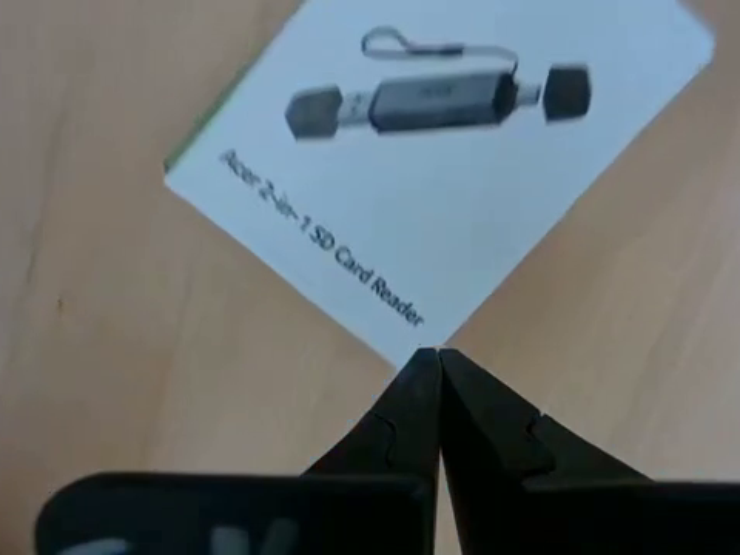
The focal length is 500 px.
pixel <39, 295> z distance from camera:
15cm
camera-to-white card at <441, 162> distance:
13cm
pixel <716, 122> distance to camera:
14cm
depth at pixel <532, 67>:
12cm
nearer of pixel <5, 111> and pixel <725, 426>:
Pixel <5, 111>
Euclidean the white card at <441, 162>–pixel <5, 111>:
12cm
est. distance pixel <39, 295> to pixel <725, 426>:
22cm
pixel <208, 193> distance from pixel <532, 67>:
9cm
